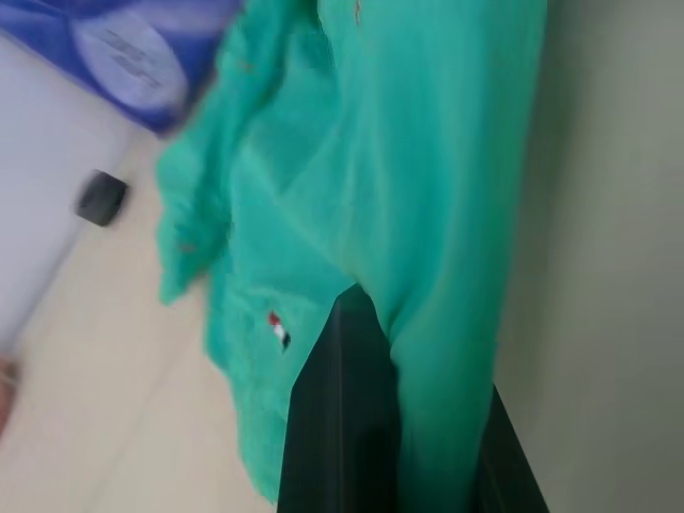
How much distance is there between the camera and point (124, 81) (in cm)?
44.3

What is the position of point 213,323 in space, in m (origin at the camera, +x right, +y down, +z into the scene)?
(-0.074, 0.037, 0.241)

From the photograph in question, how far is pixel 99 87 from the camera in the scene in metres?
0.450

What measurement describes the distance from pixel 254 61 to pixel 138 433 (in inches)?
9.98

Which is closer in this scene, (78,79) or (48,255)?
(78,79)

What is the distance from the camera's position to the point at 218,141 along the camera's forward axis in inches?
10.50

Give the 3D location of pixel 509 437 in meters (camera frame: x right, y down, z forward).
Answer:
(0.024, 0.026, 0.061)

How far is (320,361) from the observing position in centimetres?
6.5

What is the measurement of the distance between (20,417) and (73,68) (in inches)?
14.37

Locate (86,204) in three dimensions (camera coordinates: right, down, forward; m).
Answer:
(-0.318, -0.067, 0.519)

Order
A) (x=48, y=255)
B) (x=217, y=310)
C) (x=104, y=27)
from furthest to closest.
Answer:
(x=48, y=255) → (x=104, y=27) → (x=217, y=310)

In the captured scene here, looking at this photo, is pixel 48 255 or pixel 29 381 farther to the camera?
pixel 48 255

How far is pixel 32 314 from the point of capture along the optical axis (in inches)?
21.56

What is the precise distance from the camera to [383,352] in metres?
0.066

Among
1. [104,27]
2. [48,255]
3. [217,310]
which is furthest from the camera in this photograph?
[48,255]

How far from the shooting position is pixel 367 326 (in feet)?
0.224

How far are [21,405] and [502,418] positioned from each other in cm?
53.3

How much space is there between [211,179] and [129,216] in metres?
0.267

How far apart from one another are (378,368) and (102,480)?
0.308m

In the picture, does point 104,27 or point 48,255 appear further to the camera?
point 48,255

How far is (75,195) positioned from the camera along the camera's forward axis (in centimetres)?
57.9

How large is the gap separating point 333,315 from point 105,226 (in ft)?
1.765

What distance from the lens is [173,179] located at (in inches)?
11.16
